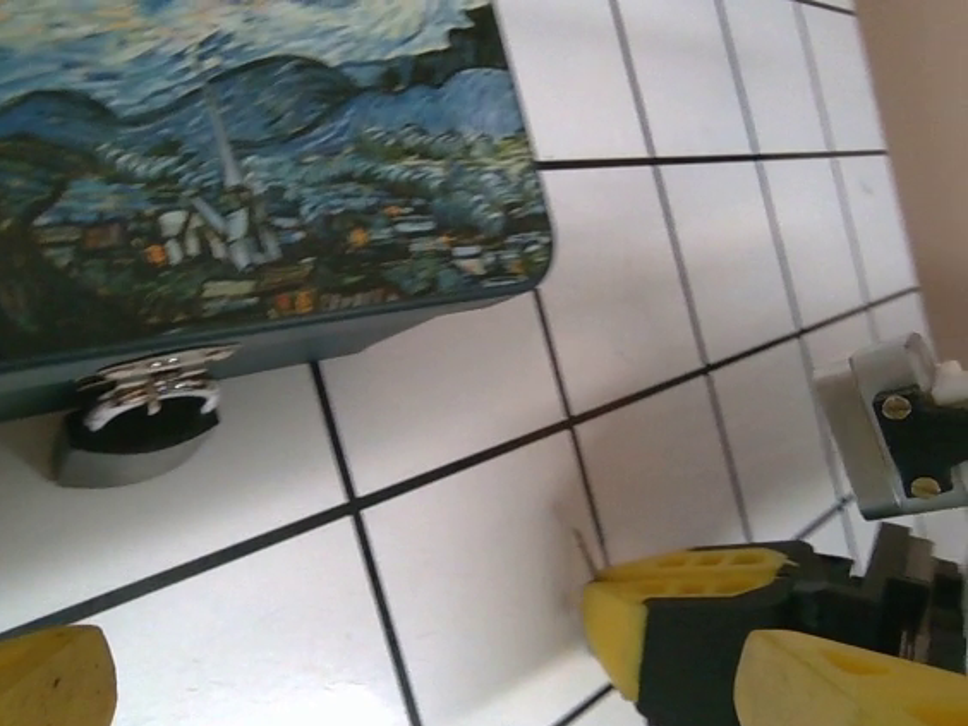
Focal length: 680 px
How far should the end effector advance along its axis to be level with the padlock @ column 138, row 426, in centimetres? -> 5.2 centimetres.
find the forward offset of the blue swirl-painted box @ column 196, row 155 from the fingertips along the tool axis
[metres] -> 0.044 metres.
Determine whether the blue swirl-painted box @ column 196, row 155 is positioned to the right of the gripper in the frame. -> No.
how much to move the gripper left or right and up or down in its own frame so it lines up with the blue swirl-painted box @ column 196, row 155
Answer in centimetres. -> 3.6 centimetres to the left, 6.2 centimetres up.
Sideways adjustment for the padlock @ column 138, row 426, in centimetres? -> 5.8 centimetres to the left.
